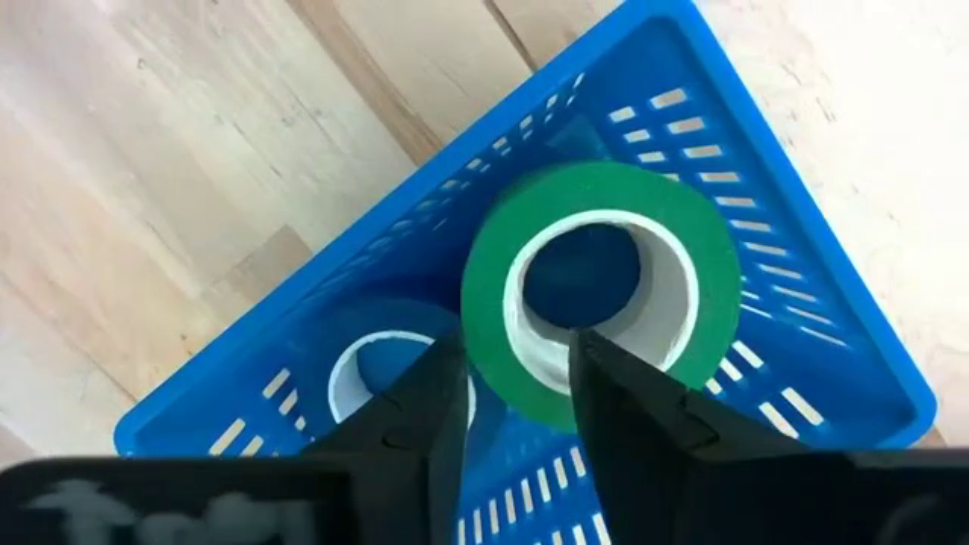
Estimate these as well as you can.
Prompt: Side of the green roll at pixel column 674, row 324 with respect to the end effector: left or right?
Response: Right

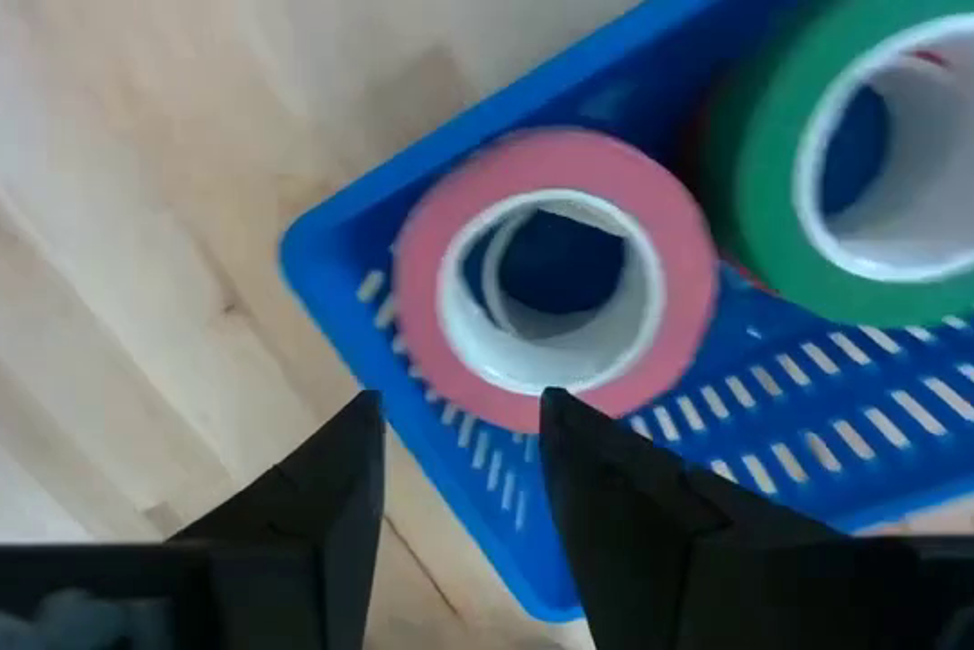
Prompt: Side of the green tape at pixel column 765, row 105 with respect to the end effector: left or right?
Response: Right

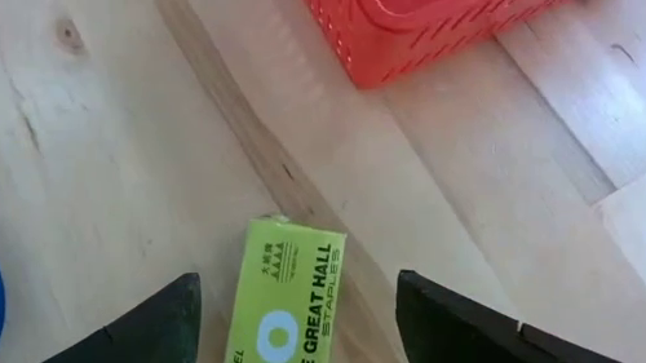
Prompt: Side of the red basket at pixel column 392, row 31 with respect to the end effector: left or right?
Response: Right

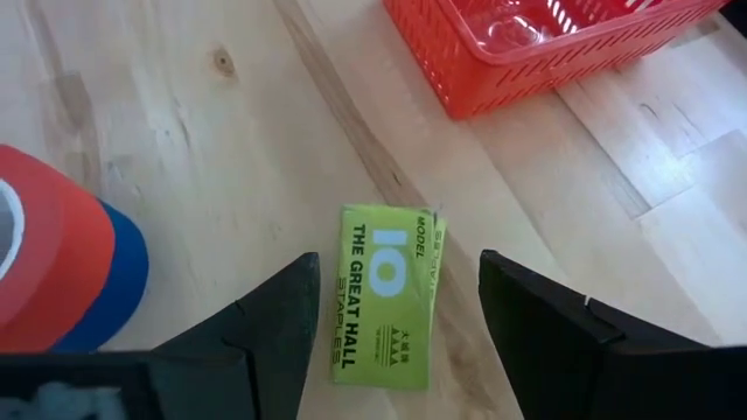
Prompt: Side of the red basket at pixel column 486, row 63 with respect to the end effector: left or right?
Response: Right

